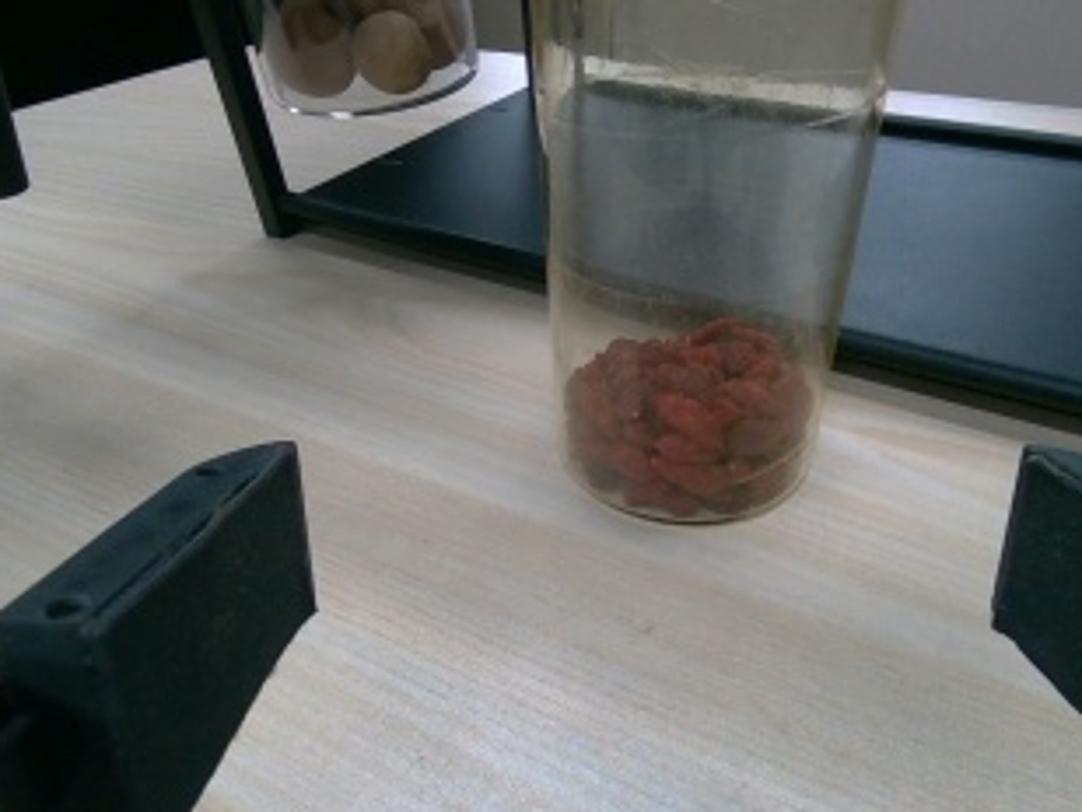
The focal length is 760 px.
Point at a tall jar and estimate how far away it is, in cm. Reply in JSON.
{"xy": [709, 99], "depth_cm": 12.3}
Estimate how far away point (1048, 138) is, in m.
0.327
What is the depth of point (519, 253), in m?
0.254
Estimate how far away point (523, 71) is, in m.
0.512
